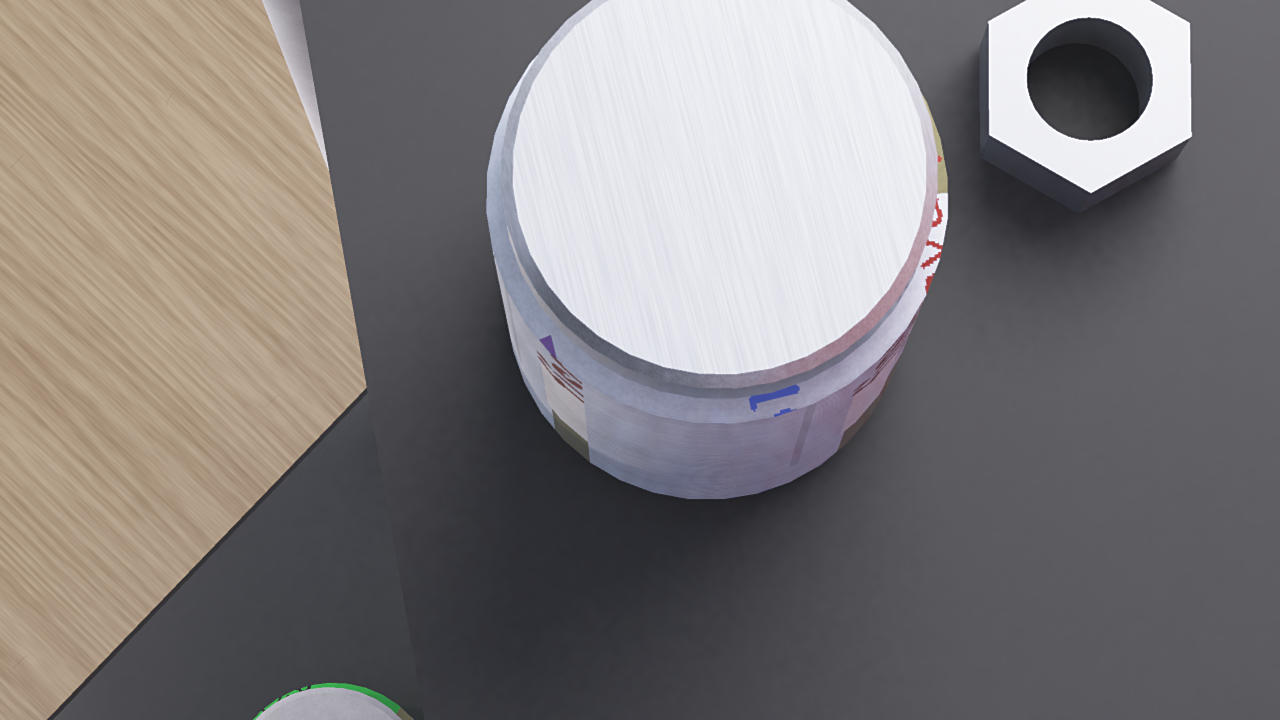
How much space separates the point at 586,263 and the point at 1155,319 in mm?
168

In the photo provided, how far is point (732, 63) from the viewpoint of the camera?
0.608 metres

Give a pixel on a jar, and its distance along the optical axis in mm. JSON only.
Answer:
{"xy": [714, 234], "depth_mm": 603}

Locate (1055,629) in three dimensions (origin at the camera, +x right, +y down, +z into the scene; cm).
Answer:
(8.0, 5.2, 72.1)

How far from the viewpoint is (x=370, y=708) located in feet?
3.933

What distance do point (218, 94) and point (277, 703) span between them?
0.846 m

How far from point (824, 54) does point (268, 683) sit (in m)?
0.739

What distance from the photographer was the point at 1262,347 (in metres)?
0.729

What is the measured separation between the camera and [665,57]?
60.8cm

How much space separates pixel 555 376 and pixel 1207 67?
0.170 meters

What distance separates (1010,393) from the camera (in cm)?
72.8

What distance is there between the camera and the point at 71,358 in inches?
77.87

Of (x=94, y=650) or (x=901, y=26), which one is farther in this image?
(x=94, y=650)

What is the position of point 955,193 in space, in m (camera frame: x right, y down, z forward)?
(0.062, -0.033, 0.734)

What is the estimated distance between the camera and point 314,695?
1199 mm

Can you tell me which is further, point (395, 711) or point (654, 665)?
point (395, 711)

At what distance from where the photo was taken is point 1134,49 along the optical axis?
0.725 meters
